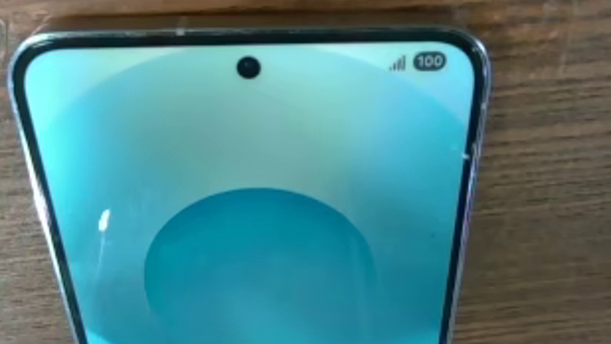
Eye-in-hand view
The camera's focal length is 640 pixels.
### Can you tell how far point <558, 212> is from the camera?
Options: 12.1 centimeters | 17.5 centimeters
12.1 centimeters

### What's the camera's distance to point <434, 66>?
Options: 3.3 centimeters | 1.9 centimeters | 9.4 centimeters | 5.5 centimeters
9.4 centimeters

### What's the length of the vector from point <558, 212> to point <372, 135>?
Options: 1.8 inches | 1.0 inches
1.8 inches

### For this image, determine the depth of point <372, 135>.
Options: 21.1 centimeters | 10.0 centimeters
10.0 centimeters

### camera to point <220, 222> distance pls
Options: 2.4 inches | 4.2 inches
4.2 inches

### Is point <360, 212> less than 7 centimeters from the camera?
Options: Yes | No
No

